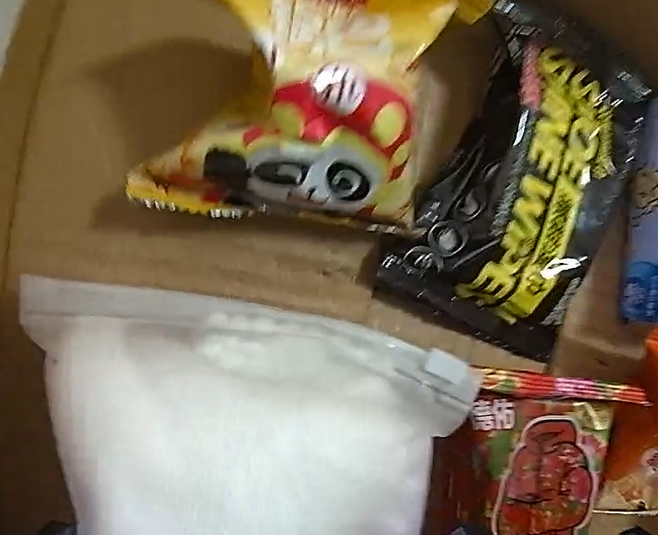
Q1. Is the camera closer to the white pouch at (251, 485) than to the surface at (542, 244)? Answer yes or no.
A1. yes

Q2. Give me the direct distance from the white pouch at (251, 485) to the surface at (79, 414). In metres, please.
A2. 0.041 m

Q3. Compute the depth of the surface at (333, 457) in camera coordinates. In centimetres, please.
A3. 10.9 cm

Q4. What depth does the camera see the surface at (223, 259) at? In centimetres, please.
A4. 15.4 cm

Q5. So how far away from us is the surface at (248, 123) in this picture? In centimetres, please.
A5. 11.3 cm

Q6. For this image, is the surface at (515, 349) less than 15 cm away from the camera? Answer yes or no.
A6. no

